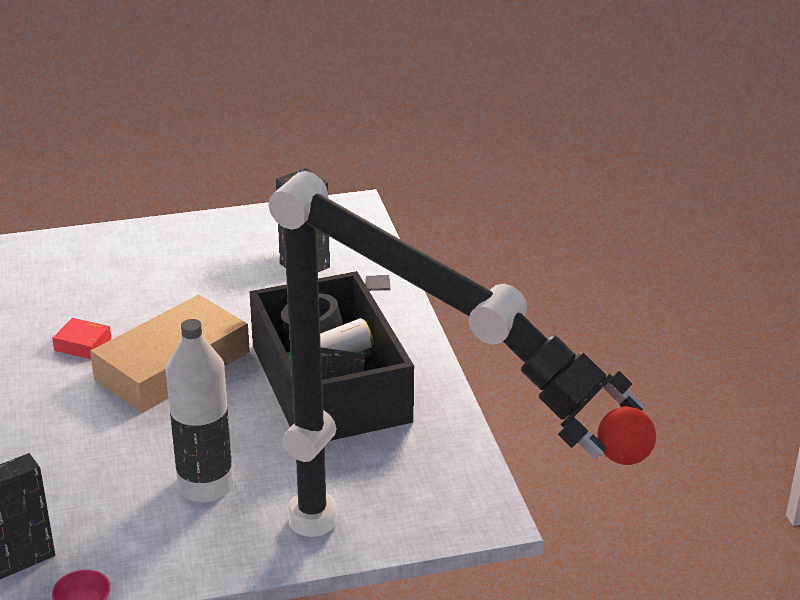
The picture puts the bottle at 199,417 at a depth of 2.22 metres.
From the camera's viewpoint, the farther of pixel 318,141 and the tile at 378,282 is pixel 318,141.
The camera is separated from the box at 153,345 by 2.56 metres.
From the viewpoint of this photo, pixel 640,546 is 3.38 metres away.
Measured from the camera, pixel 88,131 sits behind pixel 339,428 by 2.60 metres.
